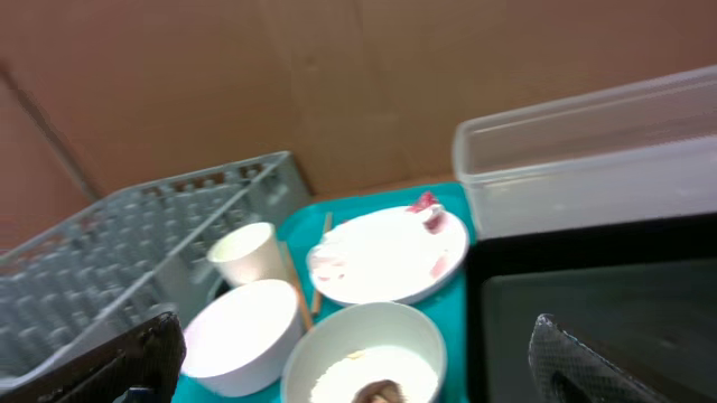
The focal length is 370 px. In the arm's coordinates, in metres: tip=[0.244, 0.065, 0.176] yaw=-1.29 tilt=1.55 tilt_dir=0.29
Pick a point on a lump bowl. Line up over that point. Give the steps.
Lump bowl: pixel (364, 358)
Spot straight below the gripper: below the image
Gap right in the image ≈ -0.049 m
Gap up in the image ≈ 0.151 m
Image right, in the arm's axes = (cos(yaw), sin(yaw)) = (cos(-1.29), sin(-1.29)) = (0.277, -0.961)
Image up, in the arm's axes = (-sin(yaw), cos(yaw)) = (0.961, 0.277)
Move = gap right * image right + gap up * image up = -0.049 * (0.277, -0.961) + 0.151 * (0.961, 0.277) = (0.132, 0.089) m
New position = tip + move = (0.244, 0.065) + (0.132, 0.089) = (0.376, 0.154) m
Distance to move = sqrt(0.132^2 + 0.089^2) = 0.159 m
Already lined up (within 0.02 m)? 0.159 >= 0.02, so no
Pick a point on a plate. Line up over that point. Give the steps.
Plate: pixel (385, 256)
Spot straight below the gripper: below the image
Gap right in the image ≈ -0.022 m
Gap up in the image ≈ 0.303 m
Image right, in the arm's axes = (cos(yaw), sin(yaw)) = (cos(-1.29), sin(-1.29)) = (0.277, -0.961)
Image up, in the arm's axes = (-sin(yaw), cos(yaw)) = (0.961, 0.277)
Move = gap right * image right + gap up * image up = -0.022 * (0.277, -0.961) + 0.303 * (0.961, 0.277) = (0.285, 0.105) m
New position = tip + move = (0.244, 0.065) + (0.285, 0.105) = (0.529, 0.170) m
Distance to move = sqrt(0.285^2 + 0.105^2) = 0.304 m
Already lined up (within 0.02 m)? 0.304 >= 0.02, so no
